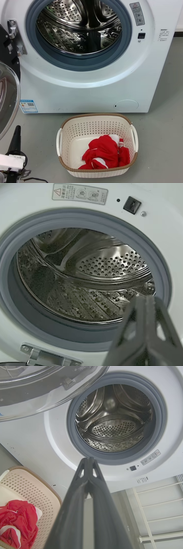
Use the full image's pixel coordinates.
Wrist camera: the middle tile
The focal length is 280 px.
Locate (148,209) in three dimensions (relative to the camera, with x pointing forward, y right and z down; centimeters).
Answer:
(42.8, 8.8, -10.0)

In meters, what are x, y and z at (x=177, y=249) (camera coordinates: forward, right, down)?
(0.461, 0.144, -0.043)

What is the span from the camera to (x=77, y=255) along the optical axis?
0.908 metres

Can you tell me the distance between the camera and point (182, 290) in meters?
0.506

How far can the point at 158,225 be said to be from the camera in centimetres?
44.2

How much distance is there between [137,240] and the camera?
461 millimetres

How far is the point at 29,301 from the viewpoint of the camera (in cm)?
63.7

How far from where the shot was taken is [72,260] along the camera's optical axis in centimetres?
91.5

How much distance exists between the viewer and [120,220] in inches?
17.72

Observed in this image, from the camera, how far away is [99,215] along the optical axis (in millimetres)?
452

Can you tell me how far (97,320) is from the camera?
2.346ft

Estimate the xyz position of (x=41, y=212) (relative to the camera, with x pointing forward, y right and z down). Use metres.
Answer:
(0.465, -0.077, -0.097)
